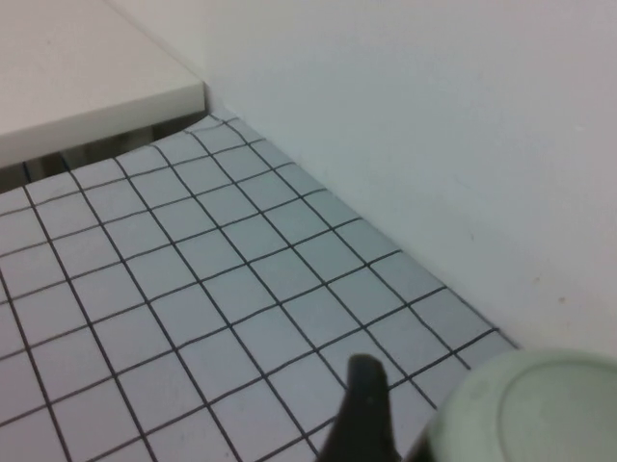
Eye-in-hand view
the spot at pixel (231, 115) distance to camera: 606 millimetres
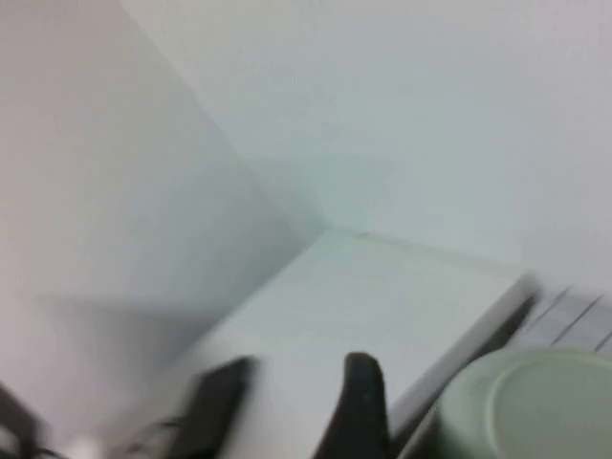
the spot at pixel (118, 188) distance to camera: 1009 millimetres
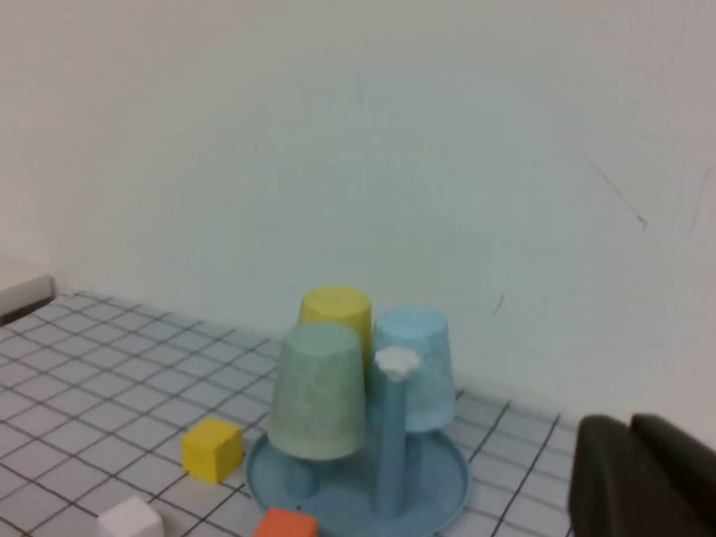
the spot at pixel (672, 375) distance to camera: 508 millimetres
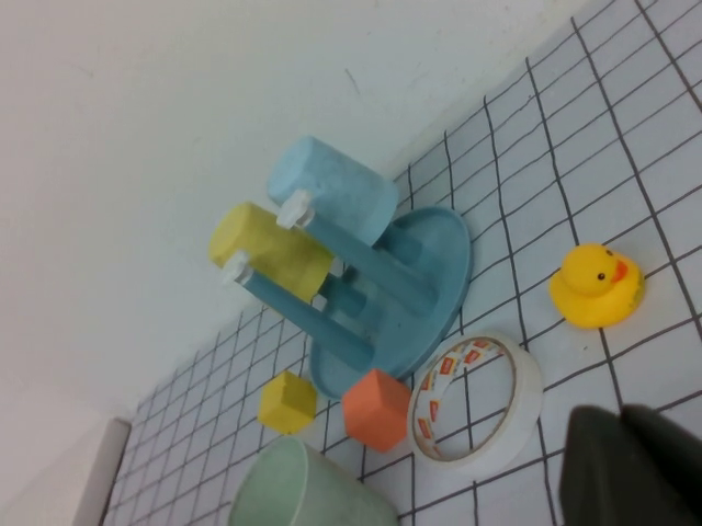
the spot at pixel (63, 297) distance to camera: 663 millimetres
